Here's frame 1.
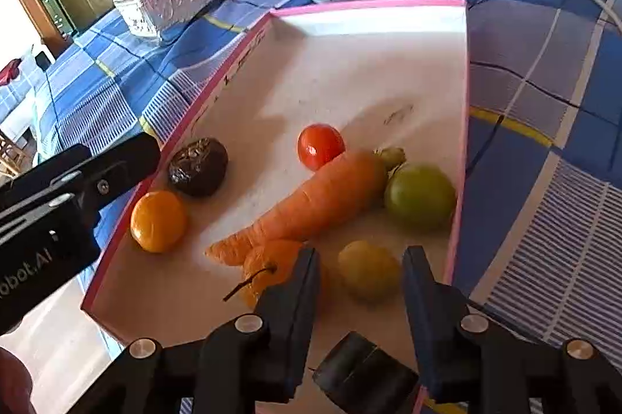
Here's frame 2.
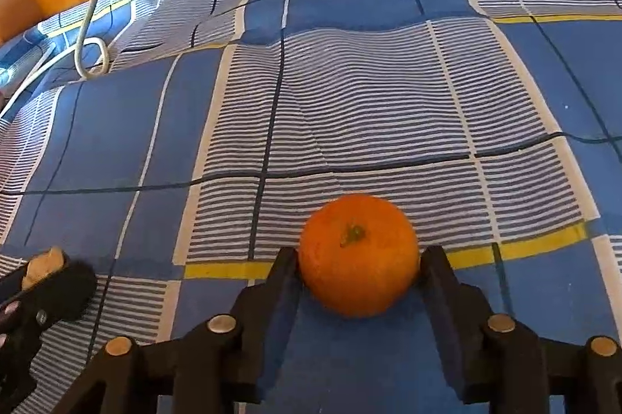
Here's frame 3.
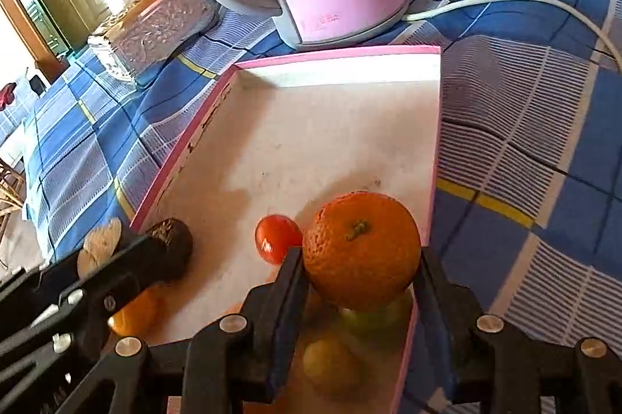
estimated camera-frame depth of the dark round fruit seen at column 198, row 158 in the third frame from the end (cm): 21.0
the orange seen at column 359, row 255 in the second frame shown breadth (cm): 3.9
